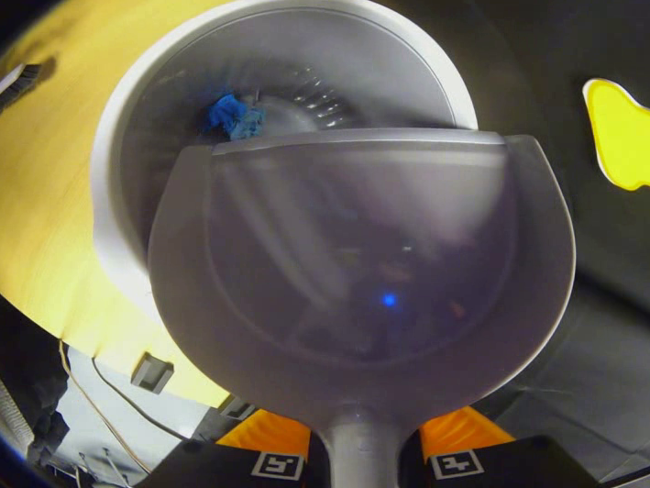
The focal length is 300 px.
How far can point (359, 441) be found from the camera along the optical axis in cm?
8.3

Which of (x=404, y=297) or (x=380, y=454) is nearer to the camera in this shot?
(x=380, y=454)

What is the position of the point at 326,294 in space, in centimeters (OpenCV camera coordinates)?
(0.1, 3.1, 15.5)

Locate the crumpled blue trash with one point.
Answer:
(235, 116)

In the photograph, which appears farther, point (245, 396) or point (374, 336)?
point (374, 336)

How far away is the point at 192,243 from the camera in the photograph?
0.488 feet

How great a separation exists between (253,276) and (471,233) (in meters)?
0.12

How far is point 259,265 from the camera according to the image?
0.518 ft

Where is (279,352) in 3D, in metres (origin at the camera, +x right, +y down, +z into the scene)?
(-0.024, 0.062, 0.139)

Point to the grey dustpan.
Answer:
(362, 272)

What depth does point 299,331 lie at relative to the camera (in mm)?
148

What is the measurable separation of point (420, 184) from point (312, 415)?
0.14 m

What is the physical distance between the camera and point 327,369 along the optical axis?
0.13m

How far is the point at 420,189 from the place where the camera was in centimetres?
14.9

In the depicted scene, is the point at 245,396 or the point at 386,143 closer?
the point at 245,396

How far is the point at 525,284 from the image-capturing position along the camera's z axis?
0.12 m

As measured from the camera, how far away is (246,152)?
155 mm

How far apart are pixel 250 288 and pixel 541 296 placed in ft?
0.50

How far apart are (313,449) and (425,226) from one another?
0.13 m

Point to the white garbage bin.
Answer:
(124, 145)

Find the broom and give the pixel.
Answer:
(0, 94)
